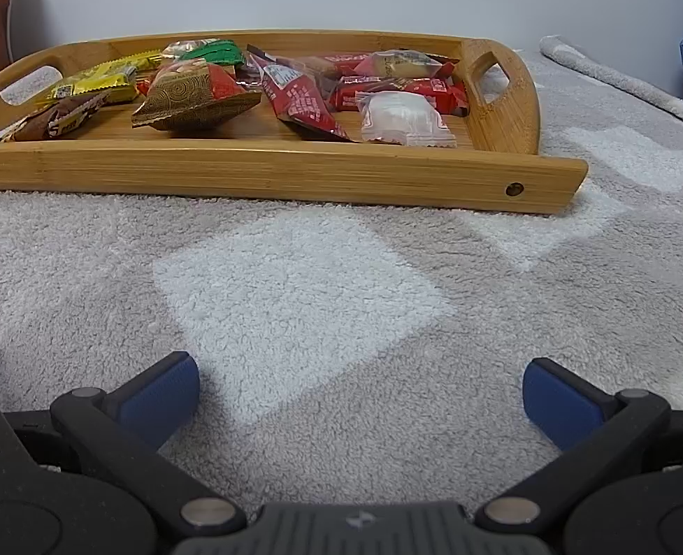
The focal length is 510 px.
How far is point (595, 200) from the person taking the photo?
0.230m

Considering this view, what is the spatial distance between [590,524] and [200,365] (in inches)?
5.25

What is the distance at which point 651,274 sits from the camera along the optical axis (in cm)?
19.0

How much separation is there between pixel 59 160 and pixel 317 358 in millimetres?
163

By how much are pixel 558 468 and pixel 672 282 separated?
0.164 metres

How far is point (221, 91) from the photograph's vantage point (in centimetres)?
24.4

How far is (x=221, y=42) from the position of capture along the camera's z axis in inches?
13.01

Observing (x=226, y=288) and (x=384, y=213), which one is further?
(x=384, y=213)

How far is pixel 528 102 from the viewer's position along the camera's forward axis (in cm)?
23.9

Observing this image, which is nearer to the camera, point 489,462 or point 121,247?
point 489,462

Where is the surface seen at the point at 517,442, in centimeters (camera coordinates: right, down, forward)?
(5.0, 4.8, 13.8)

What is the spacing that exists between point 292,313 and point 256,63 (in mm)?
204

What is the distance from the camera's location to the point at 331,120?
0.800 ft

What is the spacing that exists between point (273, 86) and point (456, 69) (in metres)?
0.154

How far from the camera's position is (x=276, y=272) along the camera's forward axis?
19.4 cm

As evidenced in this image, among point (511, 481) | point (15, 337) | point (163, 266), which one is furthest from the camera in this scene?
point (163, 266)

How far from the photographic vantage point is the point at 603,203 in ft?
0.752

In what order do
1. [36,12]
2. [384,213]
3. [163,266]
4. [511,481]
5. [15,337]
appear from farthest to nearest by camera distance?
[36,12] → [384,213] → [163,266] → [15,337] → [511,481]

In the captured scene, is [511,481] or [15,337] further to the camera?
[15,337]

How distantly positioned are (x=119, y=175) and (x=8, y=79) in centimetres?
18.9

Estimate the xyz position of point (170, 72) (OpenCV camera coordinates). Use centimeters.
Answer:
(-8.9, -10.4, 24.4)

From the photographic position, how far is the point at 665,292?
7.16 inches

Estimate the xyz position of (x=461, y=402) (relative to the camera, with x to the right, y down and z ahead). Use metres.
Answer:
(0.035, 0.038, 0.150)
